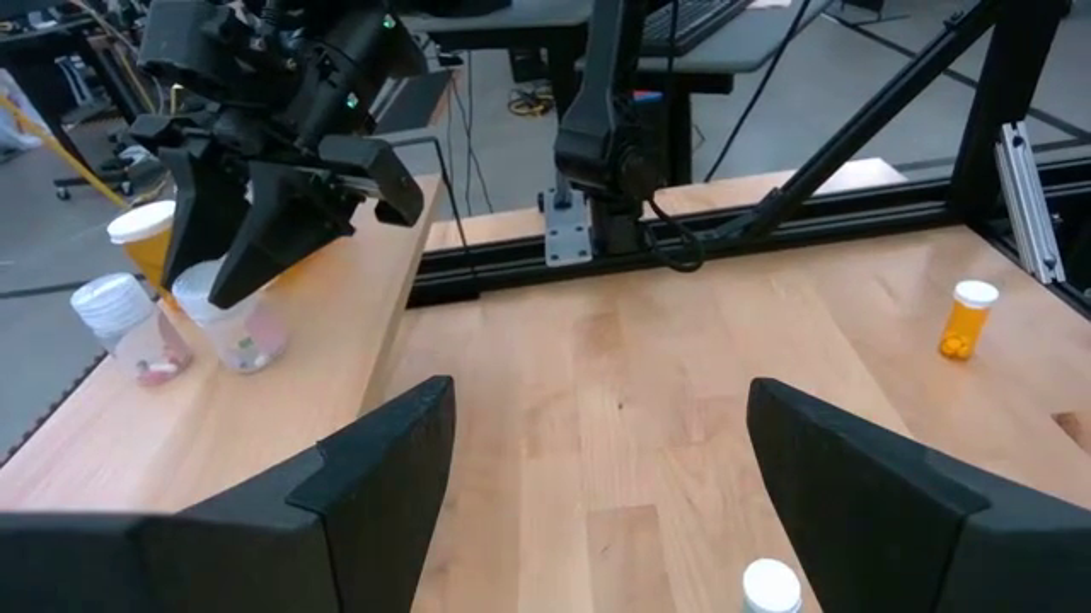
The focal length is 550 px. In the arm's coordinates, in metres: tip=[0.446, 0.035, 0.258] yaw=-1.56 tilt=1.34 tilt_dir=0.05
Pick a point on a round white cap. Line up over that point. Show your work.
Round white cap: at (979, 295)
Going straight down, the gripper lands: below the picture
Gap right in the picture ~ 0.278 m
Gap up in the picture ~ 0.260 m
Picture right, in the arm's axes = (cos(yaw), sin(yaw)) = (cos(-1.56), sin(-1.56)) = (0.011, -1.000)
Picture up, in the arm's axes = (-sin(yaw), cos(yaw)) = (1.000, 0.011)
Move = gap right * picture right + gap up * picture up = 0.278 * (0.011, -1.000) + 0.260 * (1.000, 0.011) = (0.263, -0.275) m
Goal = tip + move = (0.446, 0.035) + (0.263, -0.275) = (0.709, -0.240) m
Distance to move = sqrt(0.263**2 + (-0.275)**2) = 0.381 m
Lined up to begin with (within 0.02 m)? 0.381 >= 0.02, so no
